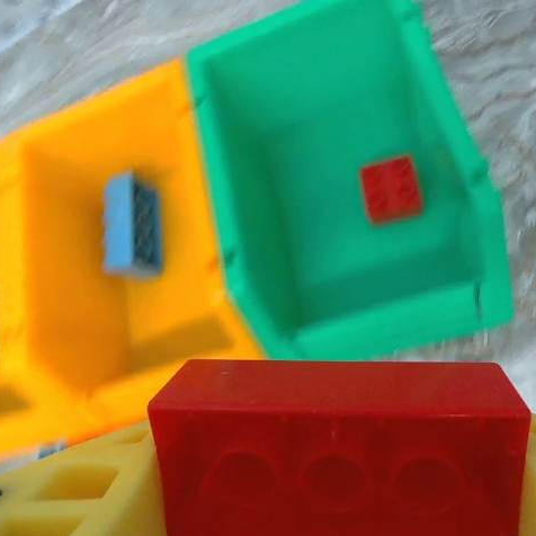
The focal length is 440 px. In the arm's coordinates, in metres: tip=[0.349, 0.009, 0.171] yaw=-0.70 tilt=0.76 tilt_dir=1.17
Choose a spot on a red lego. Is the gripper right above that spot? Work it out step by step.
Red lego: at (287, 450)
Going straight down, the gripper lands at: (335, 437)
Offset right in the image ≈ 0.003 m
Offset up in the image ≈ 0.001 m
Image right, in the arm's axes = (cos(yaw), sin(yaw)) = (cos(-0.70), sin(-0.70)) = (0.765, -0.644)
Image up, in the arm's axes = (-sin(yaw), cos(yaw)) = (0.644, 0.765)
Move = offset right × image right + offset up × image up = 0.003 × (0.765, -0.644) + 0.001 × (0.644, 0.765) = (0.003, -0.001) m
Target = tip + move = (0.349, 0.009) + (0.003, -0.001) = (0.352, 0.008) m
Distance to move = √(0.003² + (-0.001)²) = 0.003 m
Lined up (within 0.02 m)? 0.003 < 0.02, so yes
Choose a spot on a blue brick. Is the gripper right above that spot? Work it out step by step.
Blue brick: at (132, 216)
Going straight down, the gripper lands at: (335, 437)
Offset right in the image ≈ -0.165 m
Offset up in the image ≈ 0.120 m
Image right, in the arm's axes = (cos(yaw), sin(yaw)) = (cos(-0.70), sin(-0.70)) = (0.765, -0.644)
Image up, in the arm's axes = (-sin(yaw), cos(yaw)) = (0.644, 0.765)
Move = offset right × image right + offset up × image up = -0.165 × (0.765, -0.644) + 0.120 × (0.644, 0.765) = (-0.049, 0.198) m
Target = tip + move = (0.349, 0.009) + (-0.049, 0.198) = (0.300, 0.207) m
Distance to move = √((-0.049)² + 0.198²) = 0.204 m
Lined up (within 0.02 m)? 0.204 ≥ 0.02, so no
